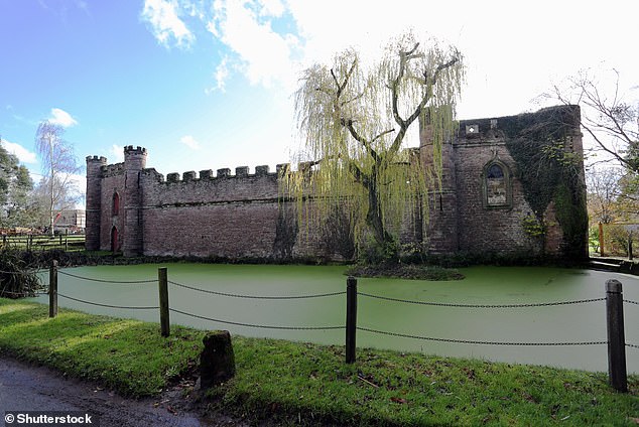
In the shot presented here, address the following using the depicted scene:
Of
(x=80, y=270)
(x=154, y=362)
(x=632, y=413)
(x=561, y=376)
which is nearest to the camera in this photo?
(x=632, y=413)

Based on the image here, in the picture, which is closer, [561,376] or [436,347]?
[561,376]

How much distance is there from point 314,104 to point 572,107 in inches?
316

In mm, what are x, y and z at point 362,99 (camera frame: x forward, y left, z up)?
(8500, -1056, 2819)

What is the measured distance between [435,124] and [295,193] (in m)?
4.09

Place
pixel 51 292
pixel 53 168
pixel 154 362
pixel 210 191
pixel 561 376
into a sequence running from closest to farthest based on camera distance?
pixel 561 376, pixel 154 362, pixel 51 292, pixel 210 191, pixel 53 168

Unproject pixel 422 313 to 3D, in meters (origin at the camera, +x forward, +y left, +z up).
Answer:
(5.18, -1.55, -1.51)

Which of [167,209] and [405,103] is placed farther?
[167,209]

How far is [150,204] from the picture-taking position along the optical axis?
53.9ft

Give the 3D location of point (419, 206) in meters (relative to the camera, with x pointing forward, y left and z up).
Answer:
(10.14, -2.95, 0.19)

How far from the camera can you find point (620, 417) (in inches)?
88.5

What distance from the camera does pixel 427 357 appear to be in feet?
10.9

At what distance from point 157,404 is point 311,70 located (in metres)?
8.02

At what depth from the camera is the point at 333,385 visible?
9.07ft

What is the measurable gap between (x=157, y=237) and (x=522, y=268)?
14910mm

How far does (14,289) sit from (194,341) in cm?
605

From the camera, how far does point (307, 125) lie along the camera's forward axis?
28.6 ft

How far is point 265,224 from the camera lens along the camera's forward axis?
14.0 m

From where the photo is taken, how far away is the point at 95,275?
10.7 metres

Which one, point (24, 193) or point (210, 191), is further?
point (24, 193)

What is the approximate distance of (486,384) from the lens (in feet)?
8.93

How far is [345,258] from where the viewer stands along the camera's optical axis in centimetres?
1264

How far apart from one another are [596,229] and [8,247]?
1940 cm
